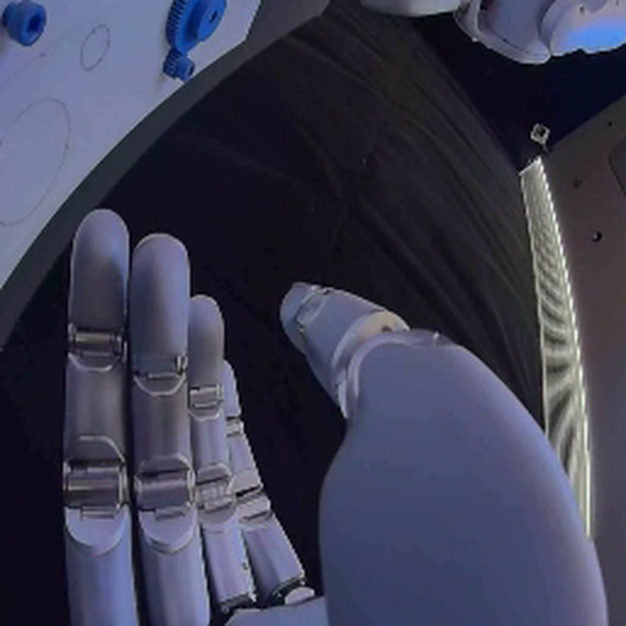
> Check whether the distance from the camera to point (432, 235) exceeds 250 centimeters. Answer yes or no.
no
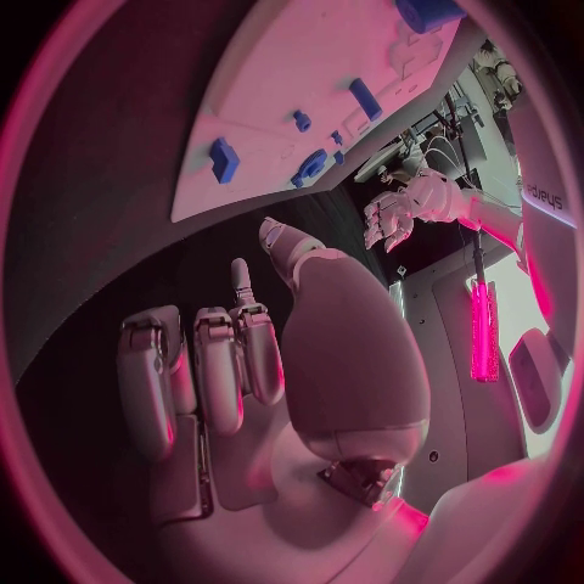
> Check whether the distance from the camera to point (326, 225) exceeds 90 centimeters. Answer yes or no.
yes
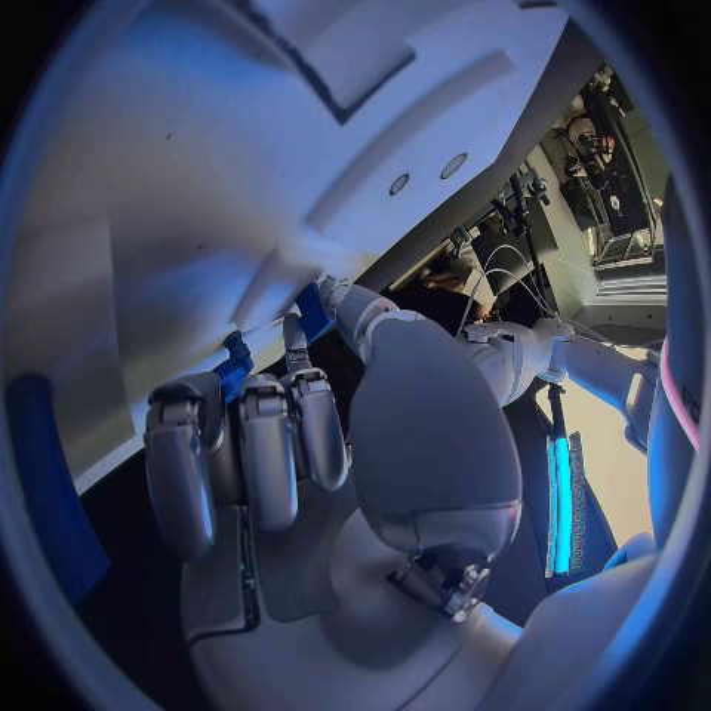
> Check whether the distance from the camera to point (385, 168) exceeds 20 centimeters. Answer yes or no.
no
